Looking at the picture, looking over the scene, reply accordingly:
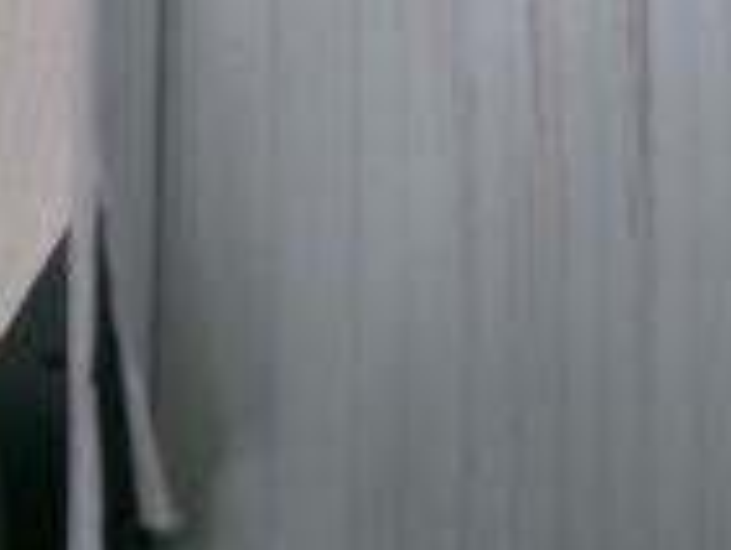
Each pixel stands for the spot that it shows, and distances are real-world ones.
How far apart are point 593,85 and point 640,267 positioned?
0.011m

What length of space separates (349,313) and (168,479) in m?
0.014

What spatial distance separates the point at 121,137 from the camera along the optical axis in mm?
65

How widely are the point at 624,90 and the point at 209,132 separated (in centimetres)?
2.4

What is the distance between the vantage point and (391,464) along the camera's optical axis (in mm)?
65

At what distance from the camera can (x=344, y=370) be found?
6.4 centimetres

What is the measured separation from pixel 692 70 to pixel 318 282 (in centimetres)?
2.4

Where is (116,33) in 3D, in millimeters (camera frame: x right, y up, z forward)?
(-15, 14, 65)

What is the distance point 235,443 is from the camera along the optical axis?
0.065m

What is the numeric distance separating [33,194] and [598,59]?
0.687 ft

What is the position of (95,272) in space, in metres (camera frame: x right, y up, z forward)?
(-0.016, 0.000, 0.065)

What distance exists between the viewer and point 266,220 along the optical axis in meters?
0.065

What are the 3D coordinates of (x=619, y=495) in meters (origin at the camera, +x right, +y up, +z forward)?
(0.014, -0.012, 0.064)

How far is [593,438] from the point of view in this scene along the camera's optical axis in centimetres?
6.4

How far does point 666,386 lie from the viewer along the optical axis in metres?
0.063

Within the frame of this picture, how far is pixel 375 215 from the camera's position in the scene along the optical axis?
0.064 m

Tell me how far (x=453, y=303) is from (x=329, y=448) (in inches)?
0.43

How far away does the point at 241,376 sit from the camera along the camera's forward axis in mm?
65
